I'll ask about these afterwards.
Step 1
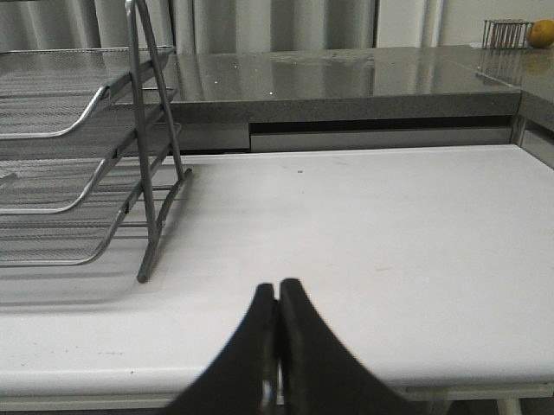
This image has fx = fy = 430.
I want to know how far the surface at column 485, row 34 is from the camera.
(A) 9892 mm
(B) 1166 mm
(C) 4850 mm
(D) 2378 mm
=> B
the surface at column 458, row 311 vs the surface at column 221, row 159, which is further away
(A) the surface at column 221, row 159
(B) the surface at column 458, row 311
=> A
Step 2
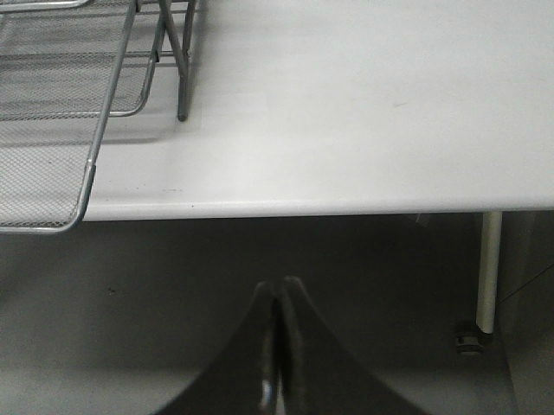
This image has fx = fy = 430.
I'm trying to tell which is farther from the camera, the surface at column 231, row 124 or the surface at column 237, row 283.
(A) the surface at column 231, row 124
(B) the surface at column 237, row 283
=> B
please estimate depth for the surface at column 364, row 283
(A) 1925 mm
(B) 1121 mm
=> B
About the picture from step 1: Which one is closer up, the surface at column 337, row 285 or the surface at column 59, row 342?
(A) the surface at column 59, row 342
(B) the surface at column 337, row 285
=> A
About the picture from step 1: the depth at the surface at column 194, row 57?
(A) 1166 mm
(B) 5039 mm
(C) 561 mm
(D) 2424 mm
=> A
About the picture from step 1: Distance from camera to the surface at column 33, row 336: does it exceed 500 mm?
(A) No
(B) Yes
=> A
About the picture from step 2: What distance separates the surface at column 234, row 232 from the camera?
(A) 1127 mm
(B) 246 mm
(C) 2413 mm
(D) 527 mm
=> A
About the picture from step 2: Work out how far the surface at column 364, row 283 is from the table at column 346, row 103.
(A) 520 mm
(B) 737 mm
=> B
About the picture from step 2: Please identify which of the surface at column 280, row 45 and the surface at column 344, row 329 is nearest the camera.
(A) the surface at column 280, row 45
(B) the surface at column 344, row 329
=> A
